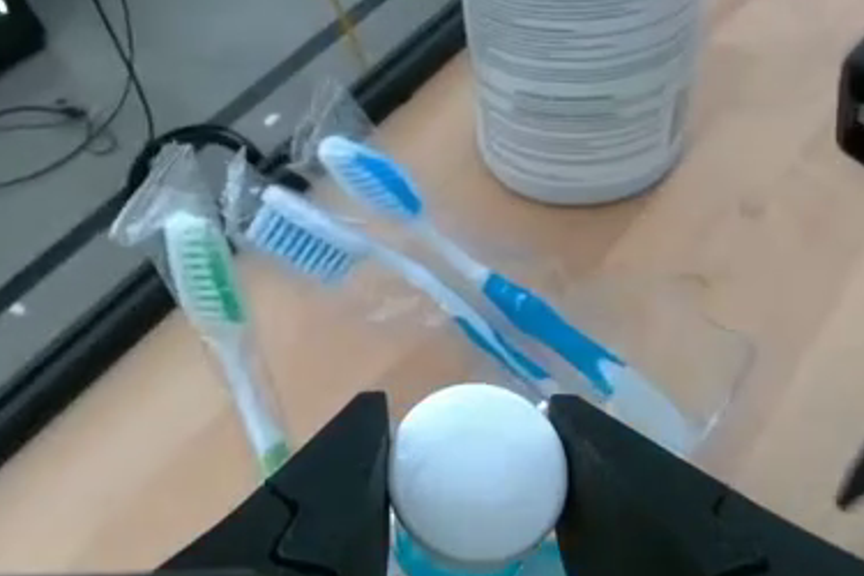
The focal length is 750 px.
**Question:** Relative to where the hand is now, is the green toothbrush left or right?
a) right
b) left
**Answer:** b

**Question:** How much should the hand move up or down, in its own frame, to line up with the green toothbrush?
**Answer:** Up 0.1 in.

